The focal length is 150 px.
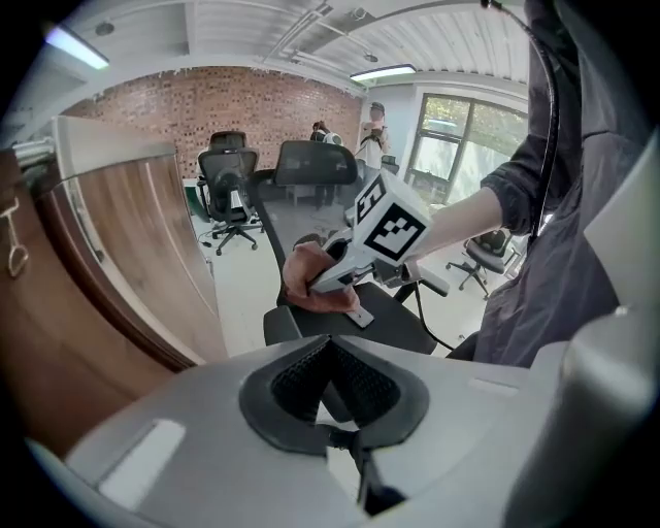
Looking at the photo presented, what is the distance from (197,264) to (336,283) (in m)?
0.815

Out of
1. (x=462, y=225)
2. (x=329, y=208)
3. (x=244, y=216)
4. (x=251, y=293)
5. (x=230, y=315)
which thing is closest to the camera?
(x=462, y=225)

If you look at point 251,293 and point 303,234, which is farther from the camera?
point 251,293

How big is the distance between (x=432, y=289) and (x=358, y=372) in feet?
1.895

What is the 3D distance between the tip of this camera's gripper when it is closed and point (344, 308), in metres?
0.167

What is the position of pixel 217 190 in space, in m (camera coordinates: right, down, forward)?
(-0.995, -0.623, 1.128)

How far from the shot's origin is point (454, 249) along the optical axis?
200.4 cm

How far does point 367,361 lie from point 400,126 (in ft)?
12.688

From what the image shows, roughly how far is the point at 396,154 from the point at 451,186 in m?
1.256

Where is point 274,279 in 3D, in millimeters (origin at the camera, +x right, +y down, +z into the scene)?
(-484, 167, 1314)

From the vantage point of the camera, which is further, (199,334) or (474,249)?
(474,249)

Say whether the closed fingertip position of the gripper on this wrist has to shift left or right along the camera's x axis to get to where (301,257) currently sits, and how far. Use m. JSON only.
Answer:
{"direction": "left", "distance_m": 0.050}

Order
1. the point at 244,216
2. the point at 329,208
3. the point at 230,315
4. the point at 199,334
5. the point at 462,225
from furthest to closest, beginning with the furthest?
the point at 244,216
the point at 230,315
the point at 329,208
the point at 199,334
the point at 462,225

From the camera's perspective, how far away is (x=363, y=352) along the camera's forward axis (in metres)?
0.080

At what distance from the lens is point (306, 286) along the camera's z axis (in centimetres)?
24.7

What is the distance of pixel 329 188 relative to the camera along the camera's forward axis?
0.619 m

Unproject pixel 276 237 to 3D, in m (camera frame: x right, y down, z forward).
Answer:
(-0.195, -0.085, 0.552)

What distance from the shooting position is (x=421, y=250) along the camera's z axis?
200mm

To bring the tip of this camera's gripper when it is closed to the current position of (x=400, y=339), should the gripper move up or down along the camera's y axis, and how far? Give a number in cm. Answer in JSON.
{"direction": "down", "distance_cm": 24.8}

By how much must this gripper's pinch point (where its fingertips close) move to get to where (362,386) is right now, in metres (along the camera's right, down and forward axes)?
(0.010, 0.016, -0.038)

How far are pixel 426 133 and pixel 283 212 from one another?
142.74 inches

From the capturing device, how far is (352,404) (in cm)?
8.0

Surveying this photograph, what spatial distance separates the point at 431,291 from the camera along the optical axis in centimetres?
143.0

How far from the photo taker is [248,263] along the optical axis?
1.416 meters

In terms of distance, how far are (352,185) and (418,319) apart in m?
0.660

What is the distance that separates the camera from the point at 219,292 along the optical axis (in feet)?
3.586

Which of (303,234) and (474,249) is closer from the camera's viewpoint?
(303,234)
